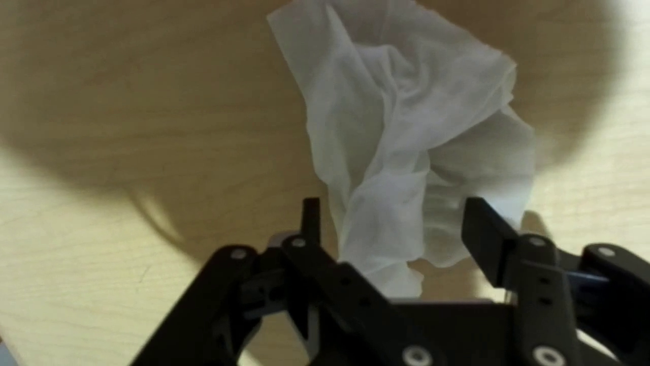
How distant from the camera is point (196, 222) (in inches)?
8.64

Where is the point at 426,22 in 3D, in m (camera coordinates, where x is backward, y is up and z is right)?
(-0.149, 0.065, 0.040)

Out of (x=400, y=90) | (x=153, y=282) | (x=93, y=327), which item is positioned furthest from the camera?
(x=93, y=327)

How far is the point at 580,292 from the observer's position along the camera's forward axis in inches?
4.54

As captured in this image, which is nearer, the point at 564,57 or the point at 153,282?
the point at 564,57

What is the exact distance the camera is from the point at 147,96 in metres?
0.195

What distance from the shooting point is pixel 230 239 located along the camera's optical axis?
218 mm

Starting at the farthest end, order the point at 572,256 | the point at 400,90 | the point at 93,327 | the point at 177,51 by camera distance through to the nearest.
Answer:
the point at 93,327 > the point at 177,51 > the point at 400,90 > the point at 572,256

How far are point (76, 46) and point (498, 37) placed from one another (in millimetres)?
204

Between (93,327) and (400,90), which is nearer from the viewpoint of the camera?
(400,90)

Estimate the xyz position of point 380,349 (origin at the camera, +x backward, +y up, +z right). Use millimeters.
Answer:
(-72, -32, 10)

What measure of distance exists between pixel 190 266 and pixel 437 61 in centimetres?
18.5

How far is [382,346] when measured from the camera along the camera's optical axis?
72 mm

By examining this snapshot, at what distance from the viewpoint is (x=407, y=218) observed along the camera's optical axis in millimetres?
162

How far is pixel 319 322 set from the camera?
0.101 metres

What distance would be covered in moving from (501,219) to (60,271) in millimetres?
286

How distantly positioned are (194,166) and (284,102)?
0.216ft

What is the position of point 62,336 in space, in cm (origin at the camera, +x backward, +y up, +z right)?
(-28.9, -11.8, -20.5)

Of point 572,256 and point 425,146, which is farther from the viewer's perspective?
point 425,146

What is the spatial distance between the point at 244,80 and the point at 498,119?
116mm

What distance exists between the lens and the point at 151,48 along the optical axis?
185 mm

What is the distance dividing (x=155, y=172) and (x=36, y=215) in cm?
10.4

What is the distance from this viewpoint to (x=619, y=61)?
0.463 feet
